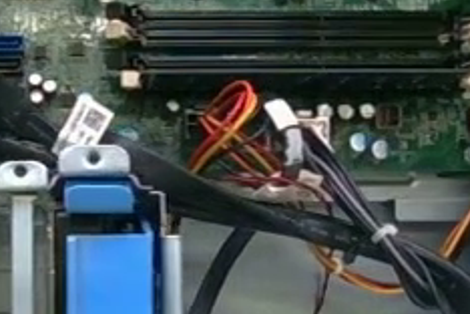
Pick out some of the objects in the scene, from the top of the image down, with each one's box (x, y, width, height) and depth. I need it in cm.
- black RAM slot: [125, 8, 333, 24]; 33.0 cm
- black RAM slot: [133, 20, 323, 22]; 33.3 cm
- metal drive bracket: [58, 145, 73, 32]; 19.4 cm
- blue plastic latch: [64, 181, 71, 34]; 19.1 cm

